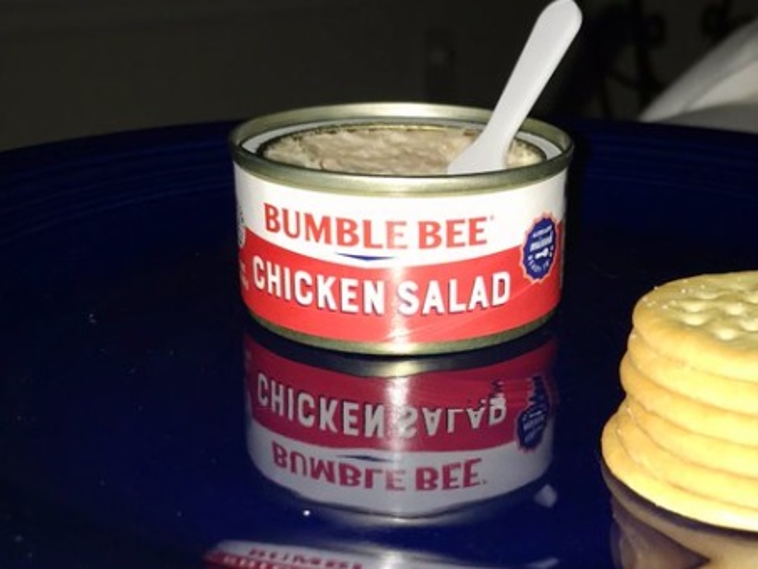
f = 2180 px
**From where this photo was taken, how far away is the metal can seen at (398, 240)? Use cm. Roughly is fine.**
roughly 41 cm

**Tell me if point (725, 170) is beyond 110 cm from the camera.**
no

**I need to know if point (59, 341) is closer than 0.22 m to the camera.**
no

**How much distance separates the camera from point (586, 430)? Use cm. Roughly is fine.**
roughly 38 cm

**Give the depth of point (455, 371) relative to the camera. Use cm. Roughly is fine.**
roughly 41 cm

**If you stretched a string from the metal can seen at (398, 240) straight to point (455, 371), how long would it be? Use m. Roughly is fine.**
roughly 0.03 m

